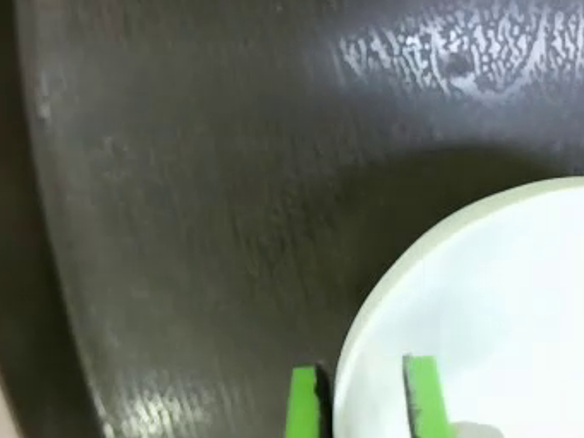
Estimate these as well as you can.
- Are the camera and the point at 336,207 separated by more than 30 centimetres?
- No
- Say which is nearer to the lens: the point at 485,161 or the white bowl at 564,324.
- The white bowl at 564,324
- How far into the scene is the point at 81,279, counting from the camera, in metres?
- Around 0.175 metres
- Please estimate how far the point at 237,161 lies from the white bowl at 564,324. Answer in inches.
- Around 3.8 inches
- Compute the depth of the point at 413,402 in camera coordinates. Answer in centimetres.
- Around 12.0 centimetres
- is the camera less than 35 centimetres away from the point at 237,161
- Yes
